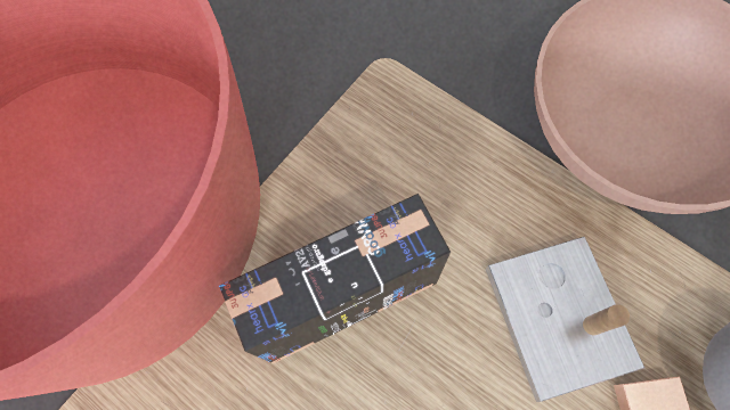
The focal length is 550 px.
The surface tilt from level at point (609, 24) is 57 degrees.
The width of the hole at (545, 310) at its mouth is 0.8 centimeters.
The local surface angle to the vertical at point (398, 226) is 90 degrees.
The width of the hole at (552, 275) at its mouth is 1.5 centimeters.
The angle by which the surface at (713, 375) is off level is 90 degrees.
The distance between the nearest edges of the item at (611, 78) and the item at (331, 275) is 8.9 centimeters.
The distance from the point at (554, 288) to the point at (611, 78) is 15.4 centimeters.
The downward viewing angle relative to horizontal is 70 degrees.
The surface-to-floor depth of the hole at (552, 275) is 0.3 centimeters.
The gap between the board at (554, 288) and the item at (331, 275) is 3.1 centimeters.
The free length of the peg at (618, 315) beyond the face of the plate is 3.6 centimeters.
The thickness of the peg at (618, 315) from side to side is 1.1 centimeters.
